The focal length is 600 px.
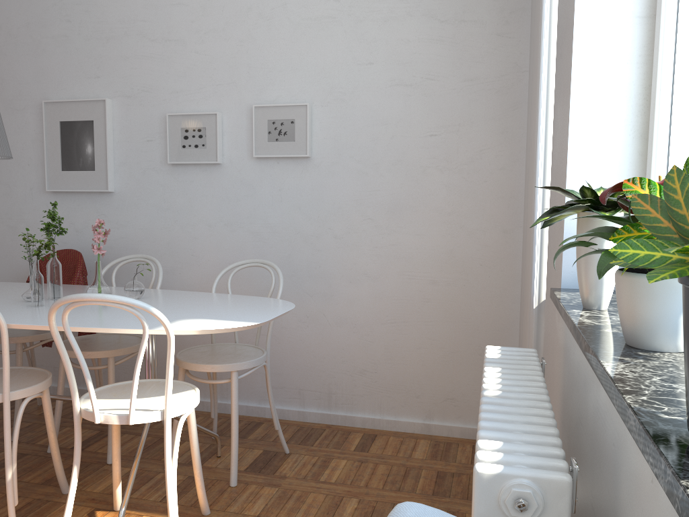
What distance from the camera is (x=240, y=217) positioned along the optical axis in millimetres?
3291

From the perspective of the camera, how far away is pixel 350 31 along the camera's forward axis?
9.98 ft

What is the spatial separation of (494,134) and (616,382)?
2.25 m

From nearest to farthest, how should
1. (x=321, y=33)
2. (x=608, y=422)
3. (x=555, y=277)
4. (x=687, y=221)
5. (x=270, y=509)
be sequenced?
(x=687, y=221)
(x=608, y=422)
(x=555, y=277)
(x=270, y=509)
(x=321, y=33)

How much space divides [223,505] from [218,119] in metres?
1.95

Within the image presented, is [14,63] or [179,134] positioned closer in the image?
[179,134]

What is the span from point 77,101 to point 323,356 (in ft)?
6.64

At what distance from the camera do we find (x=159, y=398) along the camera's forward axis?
6.80 feet

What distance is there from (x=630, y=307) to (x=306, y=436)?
7.53 ft

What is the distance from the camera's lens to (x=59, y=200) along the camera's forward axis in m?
3.57

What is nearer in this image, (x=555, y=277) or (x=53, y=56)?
(x=555, y=277)

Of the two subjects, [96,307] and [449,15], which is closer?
[96,307]

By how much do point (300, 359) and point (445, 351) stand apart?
80 centimetres

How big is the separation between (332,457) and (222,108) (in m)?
1.92

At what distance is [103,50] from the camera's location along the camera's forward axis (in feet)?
11.2

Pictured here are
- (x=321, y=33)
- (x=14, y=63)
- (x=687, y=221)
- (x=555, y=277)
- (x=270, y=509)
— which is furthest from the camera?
(x=14, y=63)

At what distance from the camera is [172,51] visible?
3.30m

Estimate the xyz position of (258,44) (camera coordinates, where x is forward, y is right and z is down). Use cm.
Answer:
(317, -46, -119)

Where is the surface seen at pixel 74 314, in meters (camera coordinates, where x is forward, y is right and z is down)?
(2.20, -1.00, 0.17)

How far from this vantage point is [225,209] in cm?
331

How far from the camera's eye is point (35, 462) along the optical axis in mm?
2732

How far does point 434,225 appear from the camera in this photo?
9.94 feet

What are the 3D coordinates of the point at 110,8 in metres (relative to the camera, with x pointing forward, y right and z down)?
(3.36, -1.32, -1.47)
